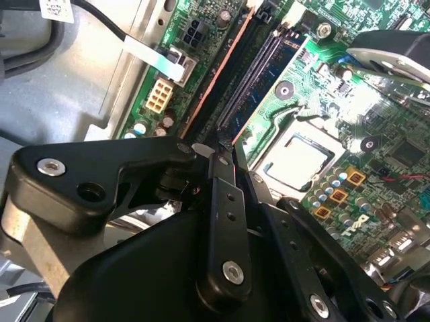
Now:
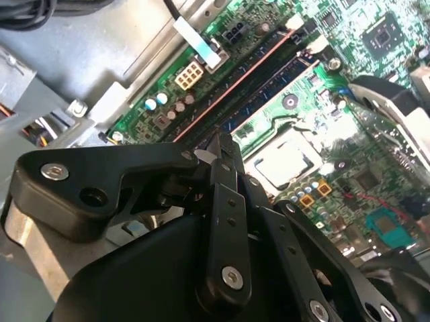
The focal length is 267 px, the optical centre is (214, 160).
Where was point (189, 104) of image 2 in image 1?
[169, 127]
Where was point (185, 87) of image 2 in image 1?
[158, 110]
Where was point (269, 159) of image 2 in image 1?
[280, 161]
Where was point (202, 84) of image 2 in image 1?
[179, 100]
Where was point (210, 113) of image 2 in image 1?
[196, 129]
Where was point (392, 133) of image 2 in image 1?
[420, 96]
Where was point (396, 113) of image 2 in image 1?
[418, 69]
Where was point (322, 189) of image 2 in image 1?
[354, 178]
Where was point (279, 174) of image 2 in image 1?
[296, 175]
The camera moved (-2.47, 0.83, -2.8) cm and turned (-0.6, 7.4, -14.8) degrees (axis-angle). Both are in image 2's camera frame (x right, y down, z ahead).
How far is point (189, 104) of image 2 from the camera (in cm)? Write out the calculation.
In image 1: (169, 127)
Lens distortion: small
With the camera's turn undone = (169, 127) rotated by (0.6, -7.4, 14.8) degrees = (144, 108)
Parallax in x = 144 − 189 = -45 px
Pixels from centre = 144 − 214 = -70 px
Depth = (focal length × move right − pixels from centre × move ahead) / parallax = (267 × (-2.47) − (-70) × (-2.8)) / (-45) = (-659.49 − 196) / (-45) = -855.49 / (-45) = 19.0 cm
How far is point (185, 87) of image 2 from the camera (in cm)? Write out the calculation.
In image 1: (158, 110)
Lens distortion: small
With the camera's turn undone = (158, 110) rotated by (0.6, -7.4, 14.8) degrees = (137, 88)
Parallax in x = 137 − 185 = -48 px
Pixels from centre = 137 − 214 = -77 px
Depth = (focal length × move right − pixels from centre × move ahead) / parallax = (267 × (-2.47) − (-77) × (-2.8)) / (-48) = (-659.49 − 215.6) / (-48) = -875.09 / (-48) = 18.2 cm
